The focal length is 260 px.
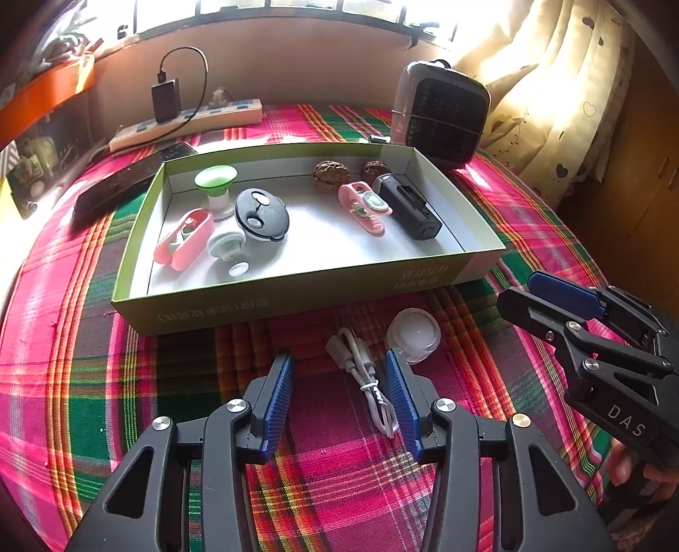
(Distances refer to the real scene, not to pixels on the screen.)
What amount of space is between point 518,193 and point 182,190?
0.447m

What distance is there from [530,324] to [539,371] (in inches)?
3.00

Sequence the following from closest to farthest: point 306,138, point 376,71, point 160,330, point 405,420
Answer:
point 405,420
point 160,330
point 306,138
point 376,71

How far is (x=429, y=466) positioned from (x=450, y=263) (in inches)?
4.50

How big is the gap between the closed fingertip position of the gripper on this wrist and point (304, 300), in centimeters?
3.4

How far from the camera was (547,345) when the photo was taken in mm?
156

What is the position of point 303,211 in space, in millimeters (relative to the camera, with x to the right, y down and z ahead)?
(-28, -60, 197)

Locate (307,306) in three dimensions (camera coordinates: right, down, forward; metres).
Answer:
(-0.017, 0.010, 0.141)

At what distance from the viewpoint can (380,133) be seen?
1.157 feet

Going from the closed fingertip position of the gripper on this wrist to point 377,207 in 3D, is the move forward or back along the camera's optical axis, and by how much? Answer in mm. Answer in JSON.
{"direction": "forward", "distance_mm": 48}

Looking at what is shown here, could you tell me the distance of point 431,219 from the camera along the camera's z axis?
0.185 metres

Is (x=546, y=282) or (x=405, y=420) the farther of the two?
(x=546, y=282)

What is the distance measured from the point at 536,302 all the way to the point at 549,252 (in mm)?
208

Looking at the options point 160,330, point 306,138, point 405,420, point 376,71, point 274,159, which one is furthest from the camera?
point 376,71

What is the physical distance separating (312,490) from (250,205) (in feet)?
0.554

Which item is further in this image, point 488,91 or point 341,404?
point 488,91

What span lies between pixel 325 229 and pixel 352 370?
10.9cm

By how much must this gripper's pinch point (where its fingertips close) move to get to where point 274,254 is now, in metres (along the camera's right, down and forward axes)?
(-0.042, -0.057, 0.037)

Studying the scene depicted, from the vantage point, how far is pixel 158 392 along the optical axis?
10.5 centimetres

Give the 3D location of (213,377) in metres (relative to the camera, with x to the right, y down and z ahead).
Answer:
(-0.064, 0.045, 0.116)

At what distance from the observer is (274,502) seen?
8.5 cm

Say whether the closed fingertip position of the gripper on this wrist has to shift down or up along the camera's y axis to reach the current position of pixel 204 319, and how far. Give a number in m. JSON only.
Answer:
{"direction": "up", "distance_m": 0.019}

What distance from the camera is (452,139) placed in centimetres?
25.8

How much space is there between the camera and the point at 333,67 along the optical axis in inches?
15.39

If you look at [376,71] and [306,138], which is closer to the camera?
[306,138]

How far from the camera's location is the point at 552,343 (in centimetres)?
9.1

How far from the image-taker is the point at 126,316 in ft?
0.324
